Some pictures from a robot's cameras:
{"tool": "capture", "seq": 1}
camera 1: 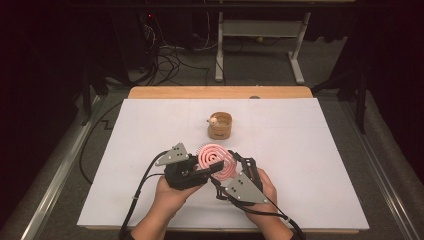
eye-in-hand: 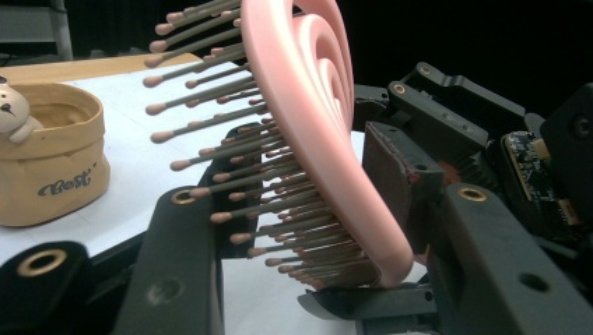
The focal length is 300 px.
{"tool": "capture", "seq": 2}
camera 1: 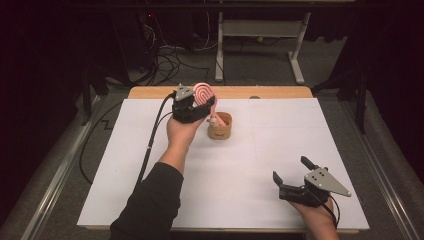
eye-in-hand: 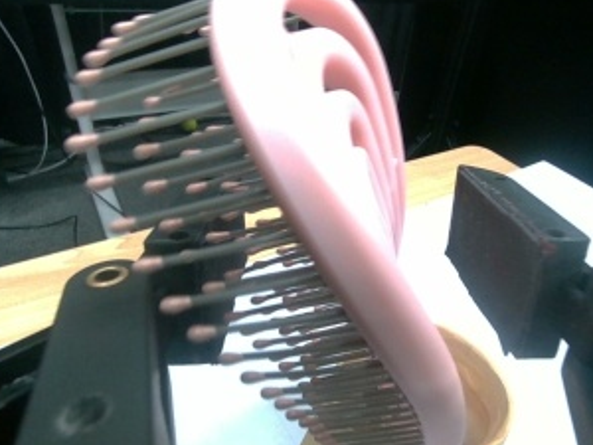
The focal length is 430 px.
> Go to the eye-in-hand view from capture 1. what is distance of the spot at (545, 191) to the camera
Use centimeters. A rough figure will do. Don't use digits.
twelve centimetres
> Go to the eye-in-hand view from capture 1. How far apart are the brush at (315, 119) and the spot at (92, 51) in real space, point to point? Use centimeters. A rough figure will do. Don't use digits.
two hundred thirty-eight centimetres
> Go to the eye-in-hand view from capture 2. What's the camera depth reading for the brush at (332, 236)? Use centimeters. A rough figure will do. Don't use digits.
six centimetres
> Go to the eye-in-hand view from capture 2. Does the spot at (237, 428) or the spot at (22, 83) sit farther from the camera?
the spot at (22, 83)
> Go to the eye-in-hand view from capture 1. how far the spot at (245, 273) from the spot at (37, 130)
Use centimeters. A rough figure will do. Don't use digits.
seventeen centimetres
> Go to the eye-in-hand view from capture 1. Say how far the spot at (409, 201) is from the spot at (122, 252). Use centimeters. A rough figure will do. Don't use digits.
seven centimetres
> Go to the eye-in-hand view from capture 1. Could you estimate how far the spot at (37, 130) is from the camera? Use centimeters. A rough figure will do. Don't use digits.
eighteen centimetres
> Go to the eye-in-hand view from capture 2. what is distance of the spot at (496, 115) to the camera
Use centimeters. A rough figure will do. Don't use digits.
one hundred twenty-four centimetres
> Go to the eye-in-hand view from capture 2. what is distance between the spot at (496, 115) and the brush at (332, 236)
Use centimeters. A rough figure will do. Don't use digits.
one hundred thirty-five centimetres
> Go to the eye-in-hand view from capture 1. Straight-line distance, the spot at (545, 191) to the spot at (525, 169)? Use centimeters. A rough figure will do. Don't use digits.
one centimetre
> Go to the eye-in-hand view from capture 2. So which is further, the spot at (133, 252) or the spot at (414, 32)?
the spot at (414, 32)
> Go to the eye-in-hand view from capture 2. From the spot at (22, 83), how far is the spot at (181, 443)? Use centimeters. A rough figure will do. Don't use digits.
one hundred forty-seven centimetres
